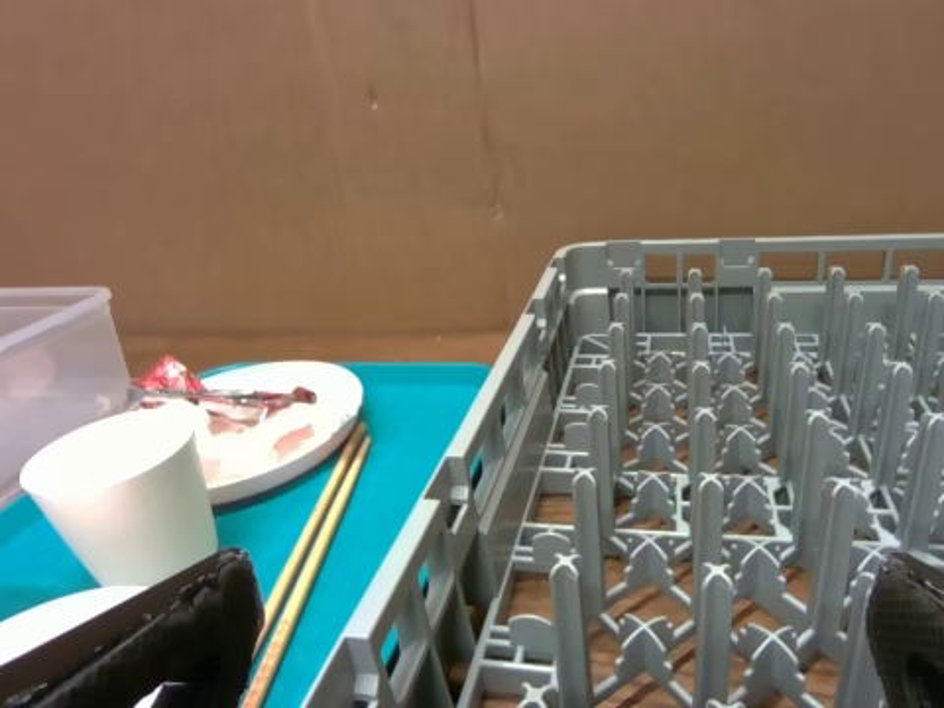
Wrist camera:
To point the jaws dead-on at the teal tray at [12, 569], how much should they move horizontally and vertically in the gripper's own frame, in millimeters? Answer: It's 331 millimeters left and 206 millimeters down in the gripper's frame.
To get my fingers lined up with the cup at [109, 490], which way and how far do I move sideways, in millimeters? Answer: I'd say 216 millimeters left.
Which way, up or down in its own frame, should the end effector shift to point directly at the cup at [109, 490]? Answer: In the end effector's frame, pointing straight at the cup at [109, 490] requires the gripper to move down.
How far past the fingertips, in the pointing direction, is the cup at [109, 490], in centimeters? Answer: I'd say 17.3 centimeters.
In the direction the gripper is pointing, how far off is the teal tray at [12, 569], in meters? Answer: 0.217 meters or so.
